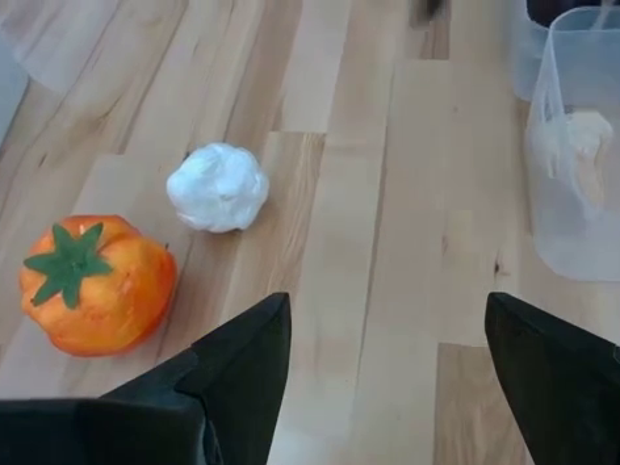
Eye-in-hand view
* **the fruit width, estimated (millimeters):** 75
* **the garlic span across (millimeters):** 58
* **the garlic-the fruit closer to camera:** fruit
